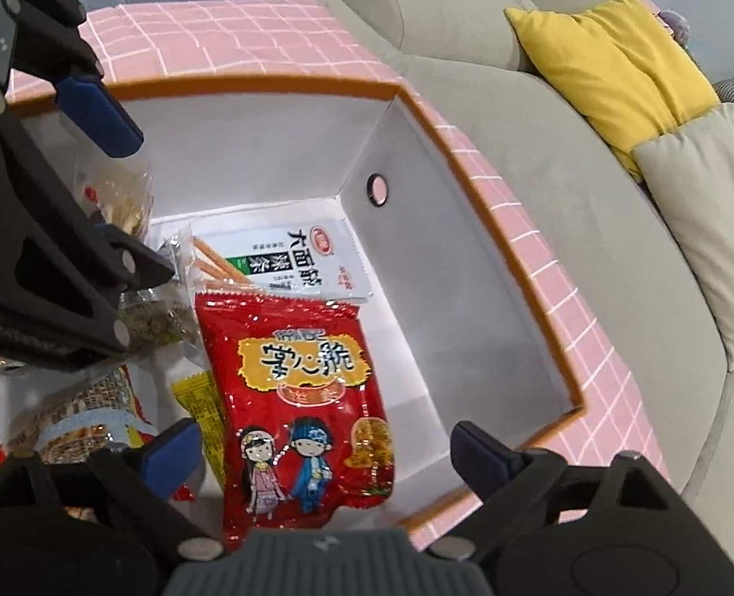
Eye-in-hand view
For the surface at <684, 461> and the surface at <324, 498>, how much farther from the camera is the first?
[A] 80 mm
[B] 44 mm
[C] 256 mm
[D] 143 mm
Answer: C
Camera distance of the surface at <48, 152>?
[A] 54 mm
[B] 77 mm
[C] 111 mm
[D] 160 mm
Answer: D
depth from camera for the surface at <558, 301>
[A] 763 mm
[B] 106 mm
[C] 396 mm
[D] 205 mm
Answer: C
What distance separates the surface at <362, 426> from the camera?
[A] 129 mm
[B] 86 mm
[C] 192 mm
Answer: C
How far away from the viewer does the surface at <135, 315> sit?
[A] 414 mm
[B] 188 mm
Answer: B
Checking: how far is the surface at <337, 395> from my camera right now?
[A] 108 mm
[B] 195 mm
[C] 640 mm
[D] 353 mm
Answer: B
Let me check the distance from the surface at <135, 315> to the surface at <684, 461>.
[A] 986 mm
[B] 390 mm
[C] 1567 mm
[D] 621 mm
Answer: D
